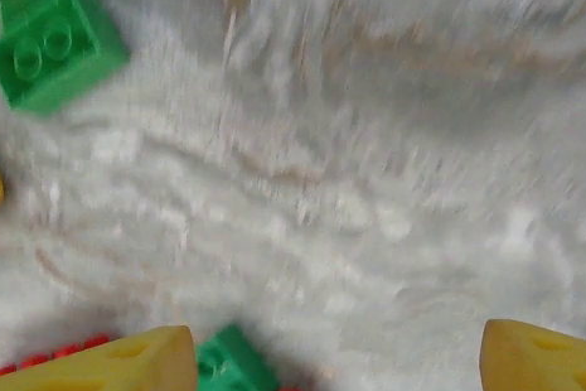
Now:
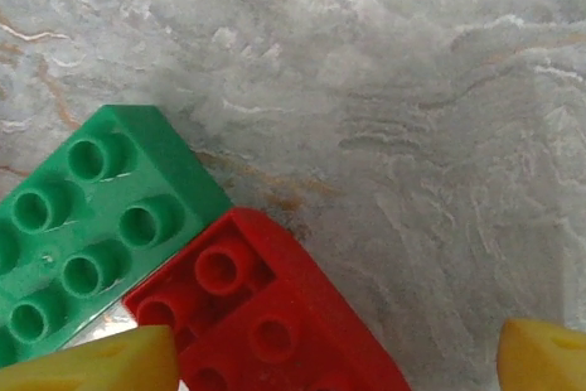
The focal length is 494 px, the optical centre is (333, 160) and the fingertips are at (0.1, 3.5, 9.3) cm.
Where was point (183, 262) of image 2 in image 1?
out of view
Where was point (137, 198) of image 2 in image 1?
[228, 386]
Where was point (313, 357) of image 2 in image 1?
out of view
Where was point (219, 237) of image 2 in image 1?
out of view
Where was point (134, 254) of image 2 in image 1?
out of view
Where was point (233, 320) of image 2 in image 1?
out of view
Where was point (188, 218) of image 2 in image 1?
out of view
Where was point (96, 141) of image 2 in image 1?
[208, 359]
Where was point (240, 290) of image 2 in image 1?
out of view
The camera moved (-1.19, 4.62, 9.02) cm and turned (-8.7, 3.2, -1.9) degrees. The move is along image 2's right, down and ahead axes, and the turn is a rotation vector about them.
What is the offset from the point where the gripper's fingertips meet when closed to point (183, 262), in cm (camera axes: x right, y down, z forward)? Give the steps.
Match in image 1: out of view, so can't triangulate
Depth ≈ 9.5 cm
Right of the camera = (x - centre x) * depth / focal length = (183 - 333) * 9.5 / 494 = -2.9 cm
Down from the camera = (y - centre y) * depth / focal length = (262 - 160) * 9.5 / 494 = 2.0 cm
Offset = (right, down, depth) - fingertips = (-2.9, 2.0, 9.5) - (0.1, 3.5, 9.3) = (-3.0, -1.5, 0.2) cm
Between the fingers? maybe
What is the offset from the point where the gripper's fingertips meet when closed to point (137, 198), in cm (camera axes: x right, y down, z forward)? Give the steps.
Match in image 1: (228, 386)
Lens distortion: small
With the camera's turn undone = (228, 386) rotated by (8.7, -3.2, 1.9) degrees = (199, 299)
Disparity in y = 299 - 198 = 101 px
Pixels from centre = 299 - 160 = 139 px
Depth = (focal length * move down - pixels from centre * move ahead) / disparity = (494 * 4.62 - 139 * 9.02) / 101 = (2282.28 - 1253.78) / 101 = 1028.5 / 101 = 10.2 cm
Right of the camera = (x - centre x) * depth / focal length = (137 - 333) * 10.2 / 494 = -4.0 cm
Down from the camera = (y - centre y) * depth / focal length = (198 - 160) * 10.2 / 494 = 0.8 cm
Offset = (right, down, depth) - fingertips = (-4.0, 0.8, 10.2) - (0.1, 3.5, 9.3) = (-4.1, -2.7, 0.9) cm
Between the fingers? no
